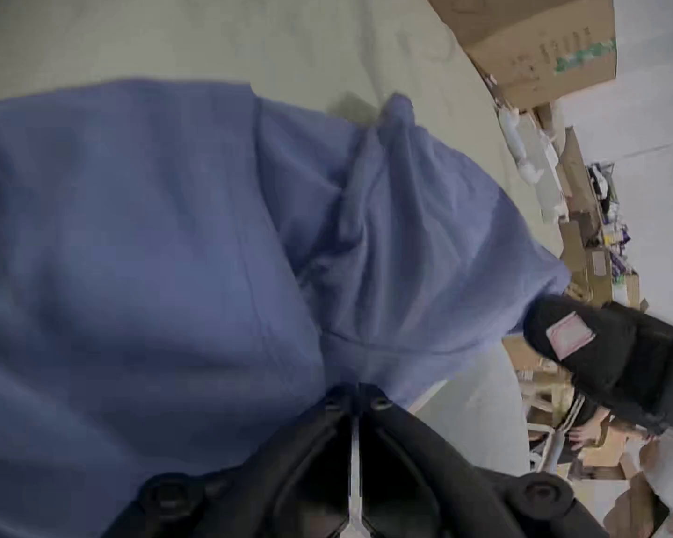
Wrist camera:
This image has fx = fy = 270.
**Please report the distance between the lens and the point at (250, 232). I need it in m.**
~0.101 meters

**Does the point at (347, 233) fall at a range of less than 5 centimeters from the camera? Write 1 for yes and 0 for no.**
0

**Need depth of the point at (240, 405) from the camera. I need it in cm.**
~8.7 centimeters

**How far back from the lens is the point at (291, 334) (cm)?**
~10.3 centimeters

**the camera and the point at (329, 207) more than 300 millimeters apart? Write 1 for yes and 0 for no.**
0

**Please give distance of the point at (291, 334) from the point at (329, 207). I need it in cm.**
~5.6 centimeters

